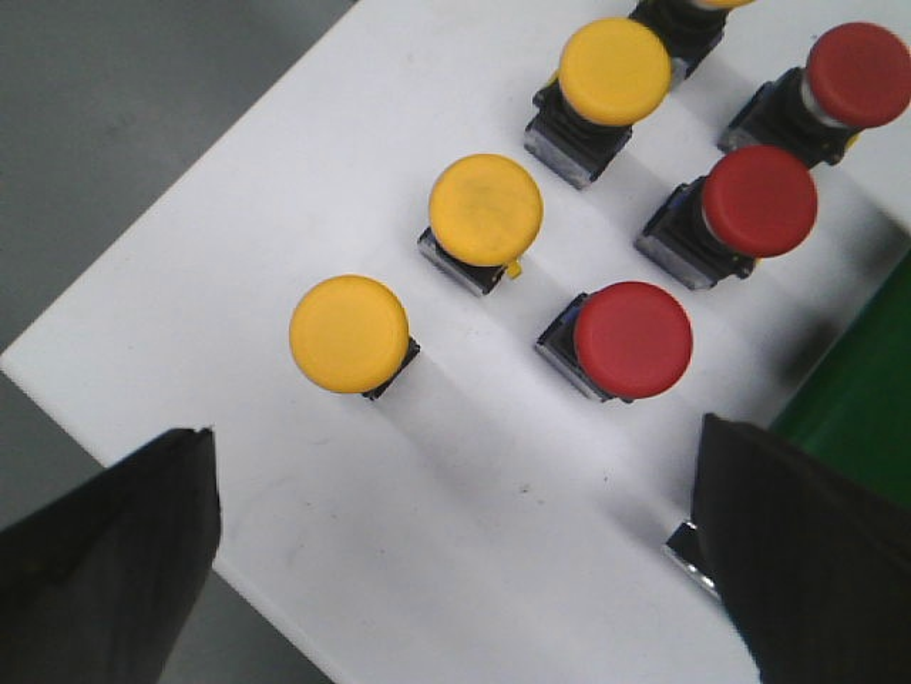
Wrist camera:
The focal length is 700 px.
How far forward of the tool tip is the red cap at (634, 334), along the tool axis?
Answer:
about 11.4 cm
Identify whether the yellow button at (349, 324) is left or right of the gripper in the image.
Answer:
left
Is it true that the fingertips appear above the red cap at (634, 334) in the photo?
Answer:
no
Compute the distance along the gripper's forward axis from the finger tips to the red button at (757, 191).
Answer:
about 13.6 cm
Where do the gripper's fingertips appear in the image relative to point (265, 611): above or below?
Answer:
above
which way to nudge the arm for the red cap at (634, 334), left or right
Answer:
right
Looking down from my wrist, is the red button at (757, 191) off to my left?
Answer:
no
